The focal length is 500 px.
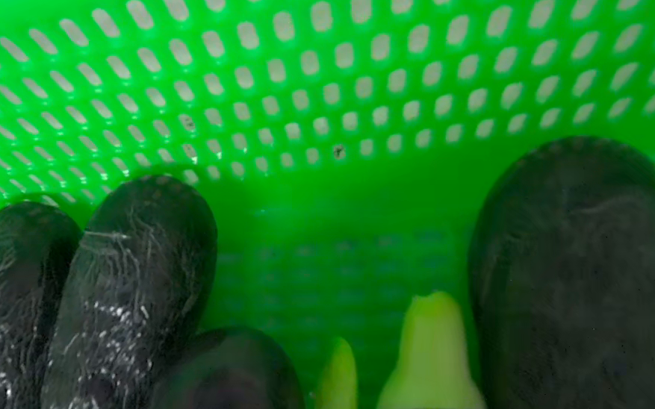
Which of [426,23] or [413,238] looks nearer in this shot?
[426,23]

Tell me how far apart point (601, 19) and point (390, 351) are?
8.4cm

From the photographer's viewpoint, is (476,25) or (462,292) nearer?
(476,25)

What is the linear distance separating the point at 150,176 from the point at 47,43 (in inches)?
1.85

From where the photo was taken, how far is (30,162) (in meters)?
0.13

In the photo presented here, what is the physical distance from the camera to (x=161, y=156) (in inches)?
5.17

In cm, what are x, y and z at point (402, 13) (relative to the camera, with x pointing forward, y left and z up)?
(10.7, -1.3, 3.4)

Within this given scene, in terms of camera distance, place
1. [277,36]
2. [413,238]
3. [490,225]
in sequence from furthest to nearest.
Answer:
[413,238] > [490,225] > [277,36]

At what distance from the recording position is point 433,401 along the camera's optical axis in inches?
4.73

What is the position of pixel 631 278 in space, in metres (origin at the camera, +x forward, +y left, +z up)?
(0.118, -0.057, -0.014)

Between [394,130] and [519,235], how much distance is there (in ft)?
0.12

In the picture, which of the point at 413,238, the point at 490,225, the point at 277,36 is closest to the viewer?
the point at 277,36

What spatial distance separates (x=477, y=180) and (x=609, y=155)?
0.03m

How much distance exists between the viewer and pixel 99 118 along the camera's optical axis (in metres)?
0.12

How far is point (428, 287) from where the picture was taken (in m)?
0.15

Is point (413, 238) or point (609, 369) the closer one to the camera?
point (609, 369)

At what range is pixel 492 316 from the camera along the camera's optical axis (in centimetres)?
12.7

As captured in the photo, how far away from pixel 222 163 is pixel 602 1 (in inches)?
3.34

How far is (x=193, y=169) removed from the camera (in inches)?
5.41

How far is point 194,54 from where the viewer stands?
0.11m

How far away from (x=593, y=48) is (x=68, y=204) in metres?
0.14

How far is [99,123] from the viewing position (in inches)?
4.67

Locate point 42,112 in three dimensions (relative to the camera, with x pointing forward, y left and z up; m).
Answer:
(0.112, 0.070, 0.022)
